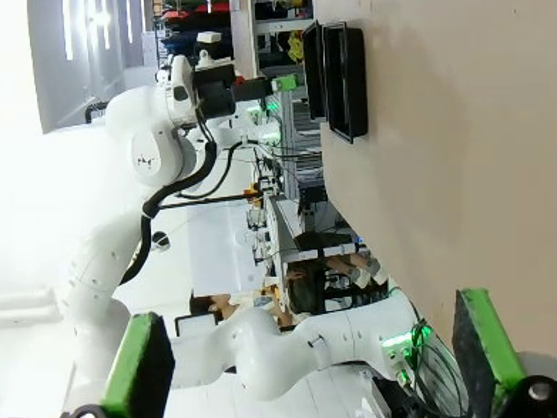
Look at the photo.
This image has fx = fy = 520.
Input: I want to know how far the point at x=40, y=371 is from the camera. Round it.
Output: 393 cm
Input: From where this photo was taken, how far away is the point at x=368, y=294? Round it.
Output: 331 cm
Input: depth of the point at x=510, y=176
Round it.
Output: 41 cm
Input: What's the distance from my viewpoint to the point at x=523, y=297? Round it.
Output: 41 cm
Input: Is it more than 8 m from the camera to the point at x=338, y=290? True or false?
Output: False
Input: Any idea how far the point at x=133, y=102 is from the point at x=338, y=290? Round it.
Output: 266 cm
